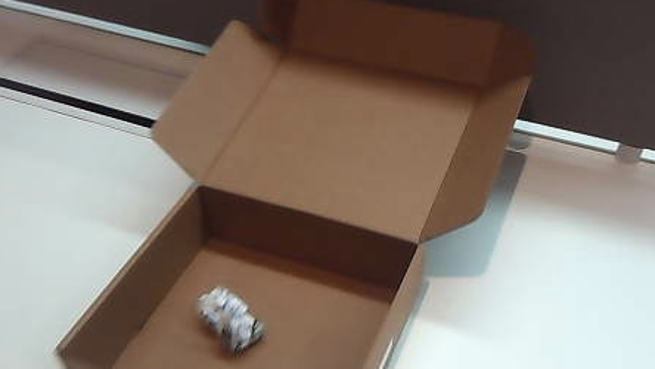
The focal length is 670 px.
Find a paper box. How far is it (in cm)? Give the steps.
Position in the image: (340, 135)
Endpoints: (175, 159), (420, 265)
Apparent size = √((420 - 175)² + (265 - 159)²) = 267 px
Actual size ≈ 22.5 cm
Depth = focal length · actual size / apparent size = 670 · 22.5 / 267 = 56.5 cm
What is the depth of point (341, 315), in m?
0.546
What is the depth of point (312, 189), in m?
0.553
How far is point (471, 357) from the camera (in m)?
0.520
